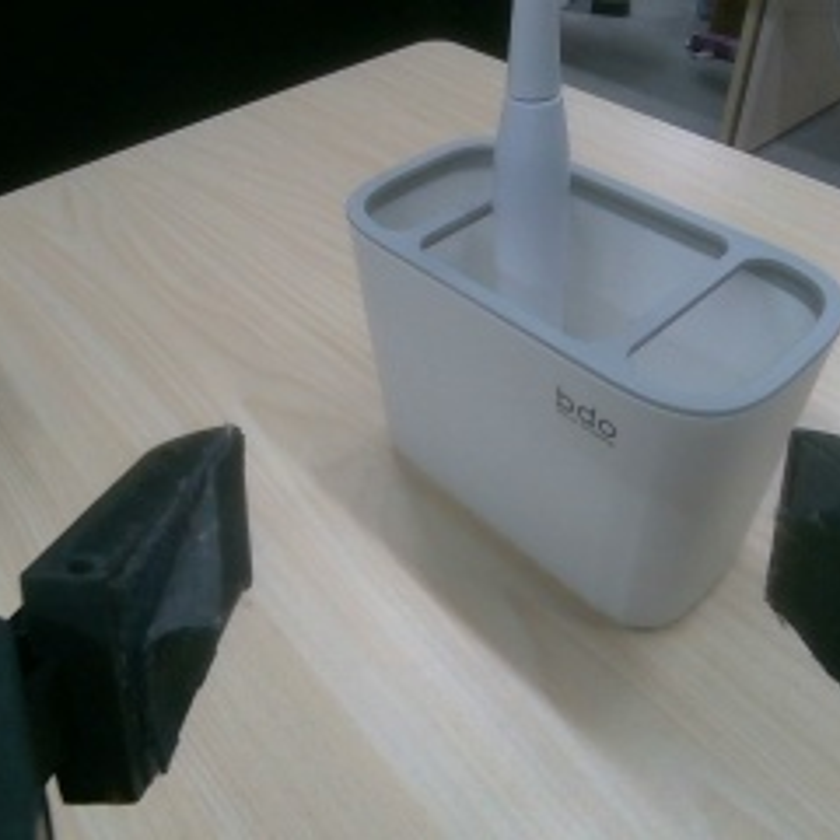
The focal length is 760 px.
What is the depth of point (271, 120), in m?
0.544
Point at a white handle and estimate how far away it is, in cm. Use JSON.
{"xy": [533, 159], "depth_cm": 21.9}
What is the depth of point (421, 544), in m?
0.291
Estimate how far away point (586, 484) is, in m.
0.220
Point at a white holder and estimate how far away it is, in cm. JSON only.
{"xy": [593, 397], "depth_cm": 19.4}
